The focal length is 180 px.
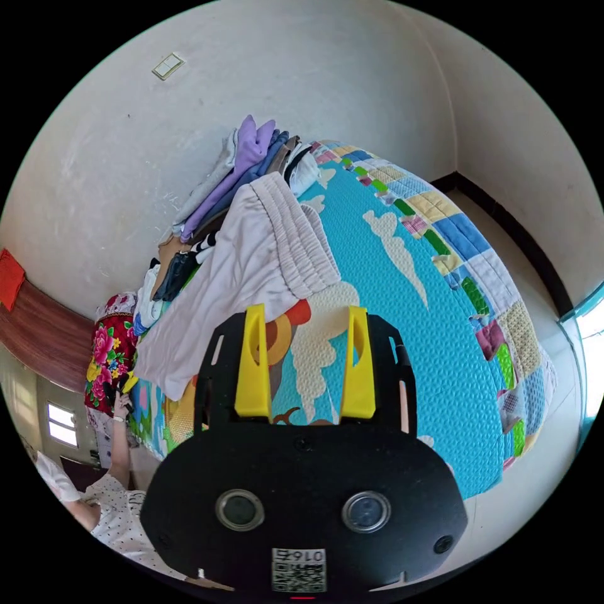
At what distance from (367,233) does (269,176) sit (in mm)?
206

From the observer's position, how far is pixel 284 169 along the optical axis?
0.308 m

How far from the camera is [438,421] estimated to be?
10.7 centimetres

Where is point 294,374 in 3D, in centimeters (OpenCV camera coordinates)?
(-1.2, 8.0, 20.1)

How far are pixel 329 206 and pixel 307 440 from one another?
325 millimetres

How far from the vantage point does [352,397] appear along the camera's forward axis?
0.063 m

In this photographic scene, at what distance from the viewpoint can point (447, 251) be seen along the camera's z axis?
151mm

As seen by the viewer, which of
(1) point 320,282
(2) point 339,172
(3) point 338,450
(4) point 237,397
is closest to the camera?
(3) point 338,450

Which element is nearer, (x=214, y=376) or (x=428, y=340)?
(x=214, y=376)

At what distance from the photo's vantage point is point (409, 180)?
0.812 ft

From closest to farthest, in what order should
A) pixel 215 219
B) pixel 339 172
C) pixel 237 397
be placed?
pixel 237 397 < pixel 339 172 < pixel 215 219

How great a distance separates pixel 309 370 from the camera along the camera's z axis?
7.61 inches

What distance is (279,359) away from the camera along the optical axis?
0.221 meters

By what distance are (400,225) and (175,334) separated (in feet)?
1.959

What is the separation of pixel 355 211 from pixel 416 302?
0.558 feet

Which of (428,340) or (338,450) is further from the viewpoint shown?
(428,340)

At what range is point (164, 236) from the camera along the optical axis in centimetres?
70.0

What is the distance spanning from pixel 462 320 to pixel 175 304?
71.6 centimetres

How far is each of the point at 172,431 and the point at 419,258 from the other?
0.601 m

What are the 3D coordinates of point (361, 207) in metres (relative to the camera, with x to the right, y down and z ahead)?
(0.088, -0.152, 0.240)

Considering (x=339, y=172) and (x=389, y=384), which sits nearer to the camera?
(x=389, y=384)

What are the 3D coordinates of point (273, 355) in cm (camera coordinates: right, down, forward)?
(-4.1, 6.4, 22.8)

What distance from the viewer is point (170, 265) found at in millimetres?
491
